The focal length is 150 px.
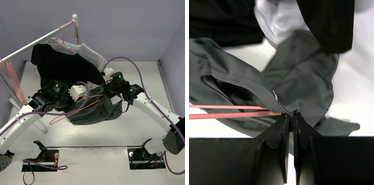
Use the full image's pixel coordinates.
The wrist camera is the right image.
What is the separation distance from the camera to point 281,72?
1.016 ft

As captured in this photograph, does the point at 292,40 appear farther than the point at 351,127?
Yes

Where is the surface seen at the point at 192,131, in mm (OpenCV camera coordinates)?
(-200, 90, 355)

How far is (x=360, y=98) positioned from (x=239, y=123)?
10.50 inches

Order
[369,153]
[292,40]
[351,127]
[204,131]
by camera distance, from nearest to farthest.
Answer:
[369,153], [351,127], [292,40], [204,131]

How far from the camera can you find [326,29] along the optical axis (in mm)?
167

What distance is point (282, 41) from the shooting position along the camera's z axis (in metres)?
0.31

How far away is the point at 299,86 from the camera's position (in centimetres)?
29.1

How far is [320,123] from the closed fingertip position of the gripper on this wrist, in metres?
0.18

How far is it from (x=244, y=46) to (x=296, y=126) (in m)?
0.29

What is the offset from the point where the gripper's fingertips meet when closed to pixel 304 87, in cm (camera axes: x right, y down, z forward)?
(3.4, -3.0, 13.9)

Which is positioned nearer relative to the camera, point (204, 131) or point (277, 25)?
point (277, 25)

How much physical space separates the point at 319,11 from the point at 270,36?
0.18 meters

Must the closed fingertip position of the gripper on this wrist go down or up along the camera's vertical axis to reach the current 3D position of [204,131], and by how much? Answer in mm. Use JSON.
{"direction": "down", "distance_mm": 69}

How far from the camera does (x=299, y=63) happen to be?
30.8cm

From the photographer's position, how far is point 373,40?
12.26 inches

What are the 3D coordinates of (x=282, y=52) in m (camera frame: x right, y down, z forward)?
(0.001, -0.080, 0.305)

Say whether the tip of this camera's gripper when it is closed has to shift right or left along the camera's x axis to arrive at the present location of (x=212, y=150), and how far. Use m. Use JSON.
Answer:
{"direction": "left", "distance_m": 0.024}

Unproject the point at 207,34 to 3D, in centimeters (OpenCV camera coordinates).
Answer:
(-15.5, -12.2, 32.8)

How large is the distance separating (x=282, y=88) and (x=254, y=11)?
0.525ft

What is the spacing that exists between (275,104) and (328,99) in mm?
167

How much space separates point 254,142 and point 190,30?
1.225 ft

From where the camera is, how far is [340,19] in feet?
0.48

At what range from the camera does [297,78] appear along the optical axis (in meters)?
0.30

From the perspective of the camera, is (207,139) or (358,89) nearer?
(207,139)

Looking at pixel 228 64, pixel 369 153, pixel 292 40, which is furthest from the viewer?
pixel 292 40

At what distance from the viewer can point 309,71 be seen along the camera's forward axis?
30.1cm
